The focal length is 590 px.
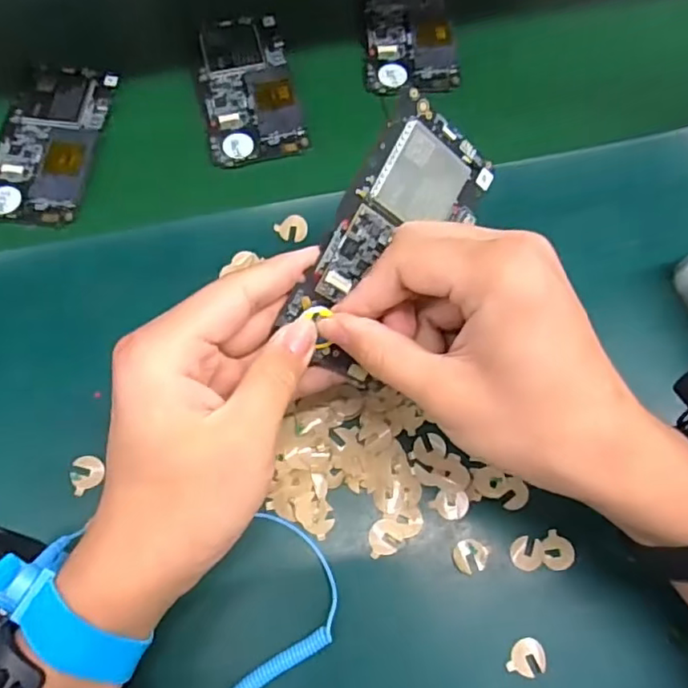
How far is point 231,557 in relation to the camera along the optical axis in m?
0.300

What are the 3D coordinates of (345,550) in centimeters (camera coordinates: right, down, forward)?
(0.1, 10.8, 30.2)

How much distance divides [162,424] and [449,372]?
11.1 centimetres

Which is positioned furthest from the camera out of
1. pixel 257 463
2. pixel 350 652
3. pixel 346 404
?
pixel 346 404

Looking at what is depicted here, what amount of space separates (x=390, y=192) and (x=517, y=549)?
0.630 feet

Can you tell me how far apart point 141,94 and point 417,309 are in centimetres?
27.8

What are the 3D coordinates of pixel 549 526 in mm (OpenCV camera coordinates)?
(110, 98, 307)

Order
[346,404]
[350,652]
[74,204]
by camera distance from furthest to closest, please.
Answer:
1. [74,204]
2. [346,404]
3. [350,652]

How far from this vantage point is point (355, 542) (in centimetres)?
30.4

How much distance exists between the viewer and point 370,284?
0.827ft

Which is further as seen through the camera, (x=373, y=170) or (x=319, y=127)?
(x=319, y=127)

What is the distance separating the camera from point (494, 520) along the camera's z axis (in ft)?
1.010

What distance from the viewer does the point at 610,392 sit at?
222 millimetres

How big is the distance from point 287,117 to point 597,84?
0.321 metres

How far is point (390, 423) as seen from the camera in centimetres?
32.4

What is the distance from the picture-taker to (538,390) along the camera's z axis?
0.714ft

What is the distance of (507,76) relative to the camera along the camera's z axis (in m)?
0.631

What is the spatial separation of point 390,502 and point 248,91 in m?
0.298

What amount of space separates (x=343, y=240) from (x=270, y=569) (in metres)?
0.170

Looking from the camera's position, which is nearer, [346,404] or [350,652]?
[350,652]

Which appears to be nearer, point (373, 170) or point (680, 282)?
point (373, 170)

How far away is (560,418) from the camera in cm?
21.9

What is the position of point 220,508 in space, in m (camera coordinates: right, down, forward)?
(-0.046, 0.062, 0.219)
